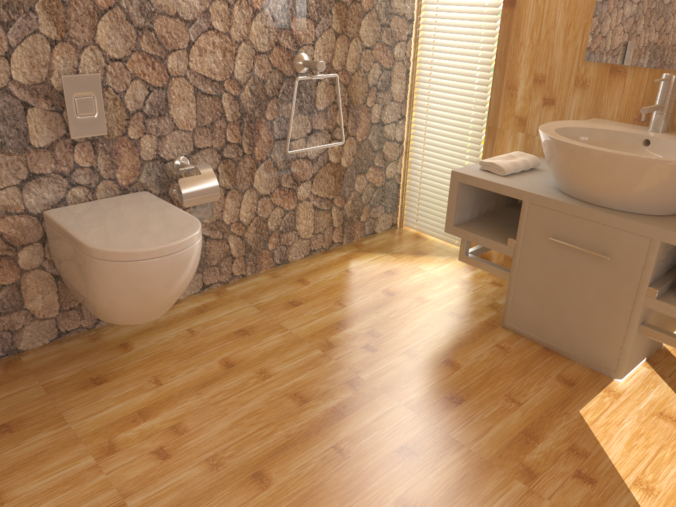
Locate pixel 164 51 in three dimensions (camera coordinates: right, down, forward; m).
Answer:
(-0.61, -0.70, 2.04)

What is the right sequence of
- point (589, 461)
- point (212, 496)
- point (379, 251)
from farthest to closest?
1. point (379, 251)
2. point (589, 461)
3. point (212, 496)

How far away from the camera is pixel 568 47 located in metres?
2.36

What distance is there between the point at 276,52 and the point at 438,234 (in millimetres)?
1309

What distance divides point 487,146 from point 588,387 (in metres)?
1.23

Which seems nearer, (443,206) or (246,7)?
(246,7)

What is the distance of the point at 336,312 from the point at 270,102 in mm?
905

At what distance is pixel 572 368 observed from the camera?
2.09 meters

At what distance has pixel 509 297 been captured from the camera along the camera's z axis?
7.48 ft

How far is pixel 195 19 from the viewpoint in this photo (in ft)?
6.81

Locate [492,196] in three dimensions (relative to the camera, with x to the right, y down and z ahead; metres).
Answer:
(0.67, -0.25, 2.53)

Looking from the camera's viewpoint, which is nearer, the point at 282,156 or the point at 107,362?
the point at 107,362

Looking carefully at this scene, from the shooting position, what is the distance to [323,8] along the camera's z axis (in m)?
2.44

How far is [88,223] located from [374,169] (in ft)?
5.03

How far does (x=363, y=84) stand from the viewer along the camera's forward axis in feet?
8.97

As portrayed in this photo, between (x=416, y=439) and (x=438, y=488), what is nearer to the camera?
(x=438, y=488)

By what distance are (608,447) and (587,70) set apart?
1.44 m

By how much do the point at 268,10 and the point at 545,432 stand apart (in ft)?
5.92

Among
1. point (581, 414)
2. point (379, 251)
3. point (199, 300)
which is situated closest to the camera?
point (581, 414)

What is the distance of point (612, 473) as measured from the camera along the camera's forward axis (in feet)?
5.37

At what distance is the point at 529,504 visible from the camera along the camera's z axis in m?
1.52

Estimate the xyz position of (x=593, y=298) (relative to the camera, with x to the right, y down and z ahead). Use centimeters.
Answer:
(88, 16, 202)

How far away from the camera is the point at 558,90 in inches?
95.9
